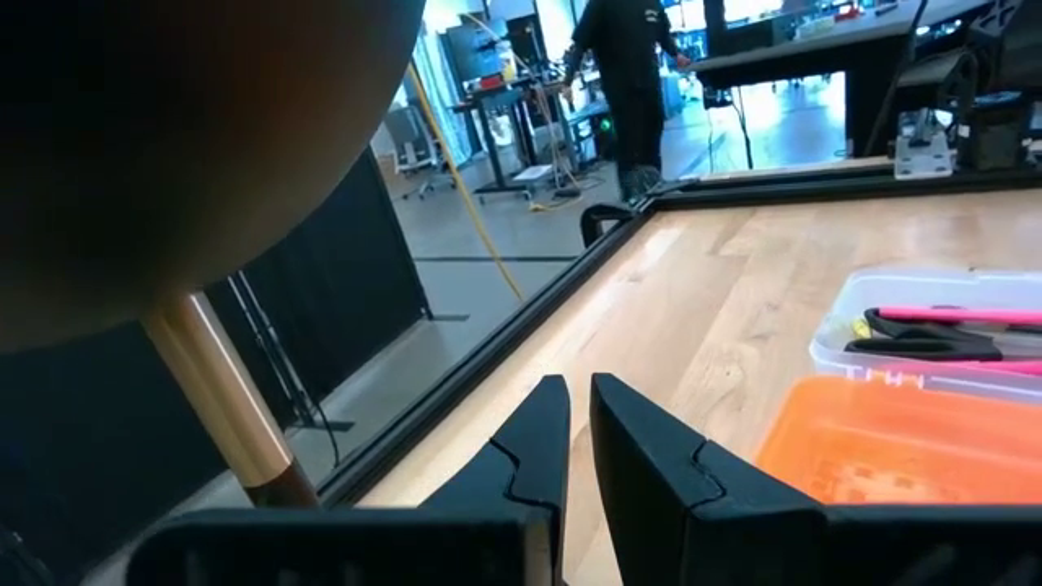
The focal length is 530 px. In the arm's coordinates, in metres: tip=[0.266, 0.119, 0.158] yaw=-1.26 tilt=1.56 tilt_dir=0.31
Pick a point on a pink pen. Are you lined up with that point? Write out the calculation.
Pink pen: pixel (963, 314)
Where the gripper would land if it went straight down: below the image
Gap right in the image ≈ 0.246 m
Gap up in the image ≈ 0.214 m
Image right, in the arm's axes = (cos(yaw), sin(yaw)) = (cos(-1.26), sin(-1.26)) = (0.306, -0.952)
Image up, in the arm's axes = (-sin(yaw), cos(yaw)) = (0.952, 0.306)
Move = gap right × image right + gap up × image up = 0.246 × (0.306, -0.952) + 0.214 × (0.952, 0.306) = (0.279, -0.169) m
Goal = tip + move = (0.266, 0.119) + (0.279, -0.169) = (0.545, -0.050) m
Length of the move = √(0.279² + (-0.169)²) = 0.326 m
Lined up (within 0.02 m)? 0.326 ≥ 0.02, so no
